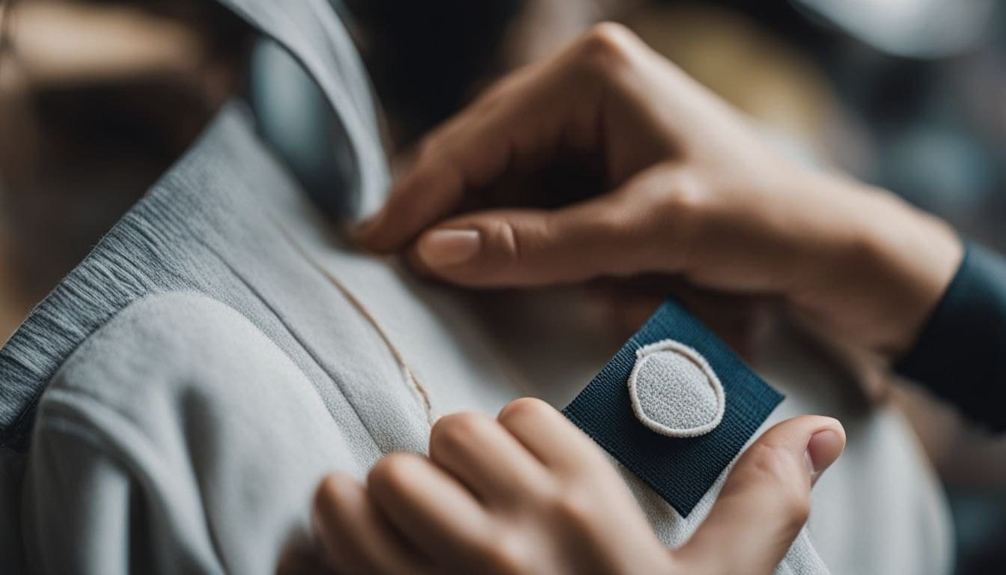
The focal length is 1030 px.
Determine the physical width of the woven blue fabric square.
4.7 centimetres.
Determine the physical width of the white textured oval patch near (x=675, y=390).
2.1 centimetres.
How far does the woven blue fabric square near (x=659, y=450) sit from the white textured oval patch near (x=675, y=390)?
1.5 centimetres.
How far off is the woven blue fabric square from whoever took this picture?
24.6 centimetres.
